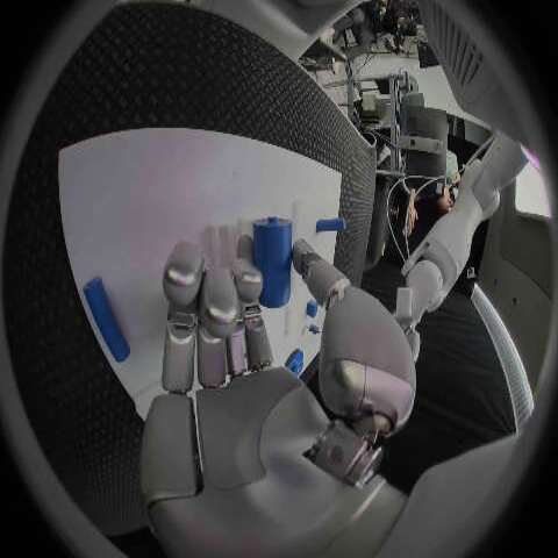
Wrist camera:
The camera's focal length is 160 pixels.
What's the camera's distance to the blue cylinder at (274, 262)? I need it in inches. 5.3 in or so.
Does the camera see the spot at pixel (307, 364) at a greater distance than the spot at pixel (138, 214)? (Y/N) Y
checking depth order, the spot at pixel (147, 198) or the spot at pixel (303, 234) nearer the camera? The spot at pixel (147, 198) is the nearer one.
Farther one, the spot at pixel (136, 315) or the spot at pixel (357, 145)? the spot at pixel (357, 145)
Say how far the blue cylinder at (274, 262) is from the spot at pixel (147, 198). I need it in inches. Roughly 4.3 in in a straight line.
